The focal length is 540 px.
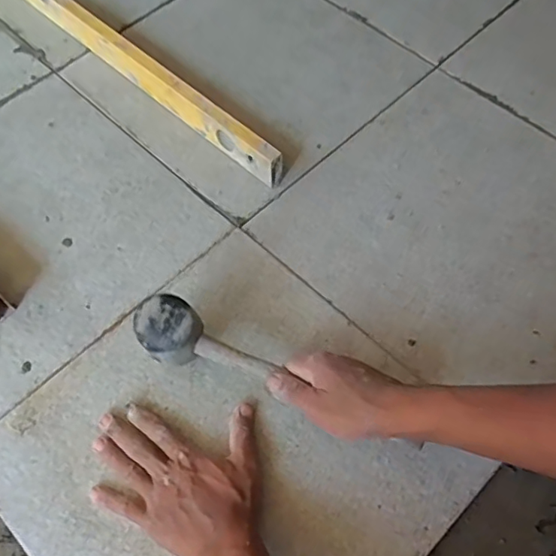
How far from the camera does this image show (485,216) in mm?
696

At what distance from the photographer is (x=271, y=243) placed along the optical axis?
67.0 cm

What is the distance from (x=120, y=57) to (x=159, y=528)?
2.055ft

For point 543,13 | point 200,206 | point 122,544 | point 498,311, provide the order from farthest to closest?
1. point 543,13
2. point 200,206
3. point 498,311
4. point 122,544

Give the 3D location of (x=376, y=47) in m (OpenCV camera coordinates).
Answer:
(0.146, -0.342, 0.843)

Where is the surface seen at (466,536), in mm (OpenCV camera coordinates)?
(183, 251, 512)

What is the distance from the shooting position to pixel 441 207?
698 millimetres

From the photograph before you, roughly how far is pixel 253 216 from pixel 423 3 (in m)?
0.486

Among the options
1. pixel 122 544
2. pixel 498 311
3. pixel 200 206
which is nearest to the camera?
pixel 122 544

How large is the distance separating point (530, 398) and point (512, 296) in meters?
0.265

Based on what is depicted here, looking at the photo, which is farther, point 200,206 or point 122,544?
point 200,206

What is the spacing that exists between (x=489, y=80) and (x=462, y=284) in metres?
0.341

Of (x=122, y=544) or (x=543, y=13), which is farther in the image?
(x=543, y=13)

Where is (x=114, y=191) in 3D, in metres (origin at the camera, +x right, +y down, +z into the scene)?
(-0.215, -0.111, 0.721)

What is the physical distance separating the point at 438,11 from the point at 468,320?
0.539 m

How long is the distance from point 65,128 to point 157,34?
223mm

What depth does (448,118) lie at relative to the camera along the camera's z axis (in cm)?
77.4

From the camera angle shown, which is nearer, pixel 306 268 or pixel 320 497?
pixel 320 497

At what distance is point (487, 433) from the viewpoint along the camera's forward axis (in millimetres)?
407

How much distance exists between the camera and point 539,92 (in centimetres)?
80.9

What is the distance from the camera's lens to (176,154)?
2.460 ft

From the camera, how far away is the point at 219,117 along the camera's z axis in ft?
2.337

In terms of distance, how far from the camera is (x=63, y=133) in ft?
2.539
